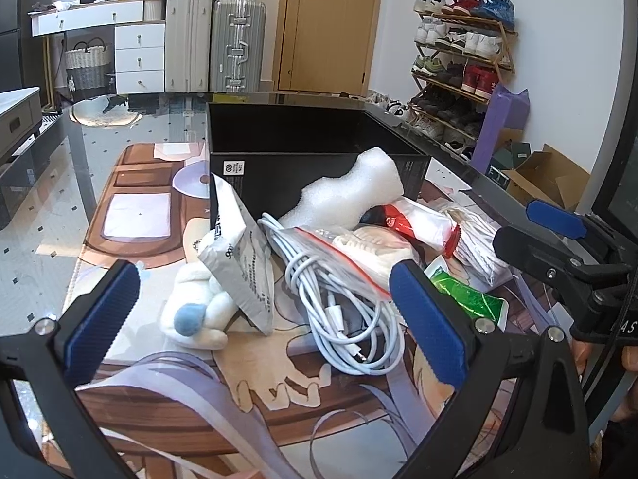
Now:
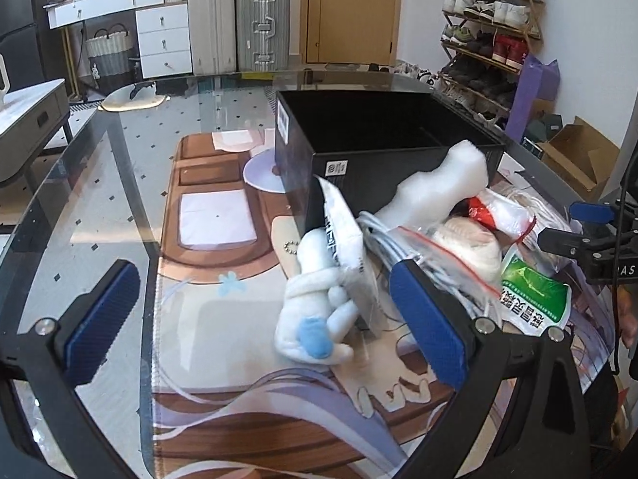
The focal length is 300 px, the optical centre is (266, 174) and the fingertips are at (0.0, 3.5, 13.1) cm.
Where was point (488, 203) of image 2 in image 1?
[407, 212]
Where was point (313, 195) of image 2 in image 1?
[213, 194]
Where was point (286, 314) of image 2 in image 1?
[172, 298]
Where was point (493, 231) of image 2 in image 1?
[412, 241]
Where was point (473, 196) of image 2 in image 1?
[388, 204]
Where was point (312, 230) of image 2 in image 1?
[213, 227]
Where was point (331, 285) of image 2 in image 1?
[214, 274]
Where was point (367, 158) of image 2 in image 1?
[268, 160]
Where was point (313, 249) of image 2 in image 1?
[205, 242]
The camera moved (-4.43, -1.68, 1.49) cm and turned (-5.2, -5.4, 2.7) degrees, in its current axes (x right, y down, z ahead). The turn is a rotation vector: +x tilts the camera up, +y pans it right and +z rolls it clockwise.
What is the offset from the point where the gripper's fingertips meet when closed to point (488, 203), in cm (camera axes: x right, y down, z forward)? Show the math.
Match in image 1: (407, 212)
Lens distortion: too large to triangulate
Depth by eye ≈ 18.3 cm
Right of the camera ≈ 17.1 cm
Down from the camera ≈ 2.2 cm
From the fingertips = (right, down, depth) − fingertips = (17.1, 2.2, 18.3) − (0.0, 3.5, 13.1) = (17.1, -1.3, 5.2) cm
Would closing now pinch that exact spot? no
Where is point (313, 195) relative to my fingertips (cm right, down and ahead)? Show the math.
Match in image 1: (213, 194)
Lens distortion: small
With the camera's turn undone = (213, 194) rotated by (5.2, 5.4, -2.7) degrees = (242, 168)
Parallax in x = 242 − 313 = -71 px
Pixels from centre = 242 − 266 = -24 px
Depth = (focal length × move right − pixels from centre × move ahead) ÷ parallax = (300 × (-4.43) − (-24) × 1.49) ÷ (-71) = (-1329 − (-35.76)) ÷ (-71) = -1293.24 ÷ (-71) = 18.2 cm
Right of the camera = (x − centre x) × depth ÷ focal length = (313 − 266) × 18.2 ÷ 300 = 2.9 cm
Down from the camera = (y − centre y) × depth ÷ focal length = (195 − 174) × 18.2 ÷ 300 = 1.3 cm
From the fingertips = (right, down, depth) − fingertips = (2.9, 1.3, 18.2) − (0.0, 3.5, 13.1) = (2.9, -2.2, 5.1) cm
Would closing now pinch that exact spot? no
